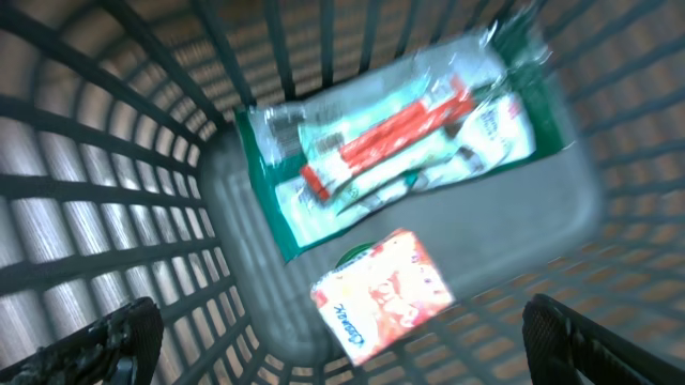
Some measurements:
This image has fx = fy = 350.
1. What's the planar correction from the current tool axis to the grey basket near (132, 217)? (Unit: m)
The gripper should go 0.119 m to the left and 0.026 m down.
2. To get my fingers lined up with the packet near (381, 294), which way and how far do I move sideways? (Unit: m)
It comes to 0.023 m to the right.
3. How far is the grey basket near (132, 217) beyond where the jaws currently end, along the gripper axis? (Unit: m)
Still 0.098 m.
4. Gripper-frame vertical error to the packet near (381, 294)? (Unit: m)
The up/down offset of the packet near (381, 294) from the tool axis, in the tool frame, is 0.072 m down.
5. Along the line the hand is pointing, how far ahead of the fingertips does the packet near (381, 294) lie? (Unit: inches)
3.4 in from the fingertips.
